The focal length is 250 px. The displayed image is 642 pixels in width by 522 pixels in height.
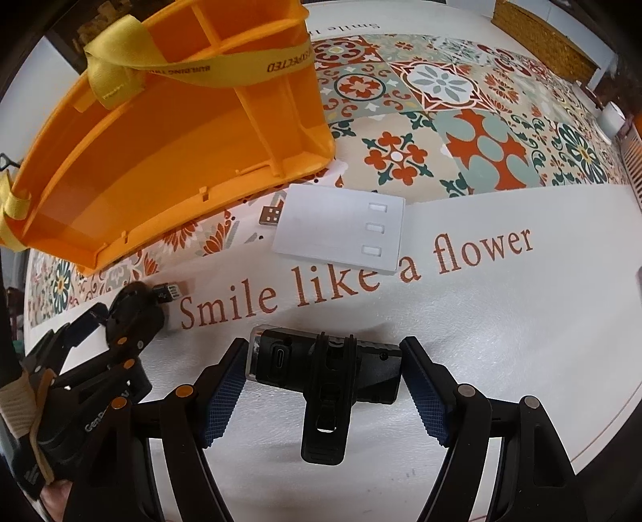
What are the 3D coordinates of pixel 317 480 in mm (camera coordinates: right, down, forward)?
(-5, 139, 126)

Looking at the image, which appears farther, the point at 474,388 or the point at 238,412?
the point at 238,412

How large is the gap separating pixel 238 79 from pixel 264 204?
103 mm

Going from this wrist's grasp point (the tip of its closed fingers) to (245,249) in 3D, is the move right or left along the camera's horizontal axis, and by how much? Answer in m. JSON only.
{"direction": "left", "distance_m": 0.056}

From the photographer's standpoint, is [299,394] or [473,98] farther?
[473,98]

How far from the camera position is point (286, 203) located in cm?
15.0

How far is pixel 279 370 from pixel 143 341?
3.78 inches

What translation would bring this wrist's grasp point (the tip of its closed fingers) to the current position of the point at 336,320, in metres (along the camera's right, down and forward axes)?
(0.006, -0.010, 0.019)

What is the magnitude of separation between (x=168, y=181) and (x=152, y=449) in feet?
0.751

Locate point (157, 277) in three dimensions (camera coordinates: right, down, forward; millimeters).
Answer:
(-139, 1, 173)

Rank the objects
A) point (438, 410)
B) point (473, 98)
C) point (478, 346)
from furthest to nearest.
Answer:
point (473, 98) → point (478, 346) → point (438, 410)

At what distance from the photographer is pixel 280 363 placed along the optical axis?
0.359 feet

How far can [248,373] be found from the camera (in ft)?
0.361

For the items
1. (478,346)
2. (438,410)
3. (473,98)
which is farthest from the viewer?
(473,98)

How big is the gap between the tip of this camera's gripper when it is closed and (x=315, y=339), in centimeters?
2.2

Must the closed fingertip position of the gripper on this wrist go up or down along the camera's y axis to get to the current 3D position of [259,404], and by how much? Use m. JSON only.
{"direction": "down", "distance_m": 0.047}

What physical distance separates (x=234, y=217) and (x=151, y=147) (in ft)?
0.273

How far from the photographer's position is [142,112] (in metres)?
0.076

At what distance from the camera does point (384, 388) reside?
4.25 inches

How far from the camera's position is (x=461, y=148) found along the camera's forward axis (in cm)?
16.1

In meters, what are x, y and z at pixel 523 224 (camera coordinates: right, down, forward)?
(0.153, -0.041, 0.143)

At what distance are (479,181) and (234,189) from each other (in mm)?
184

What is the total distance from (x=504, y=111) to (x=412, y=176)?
16.6 cm

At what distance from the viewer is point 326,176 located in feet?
0.556

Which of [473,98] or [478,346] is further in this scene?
[473,98]

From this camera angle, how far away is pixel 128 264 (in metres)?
0.182

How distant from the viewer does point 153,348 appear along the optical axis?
0.527ft
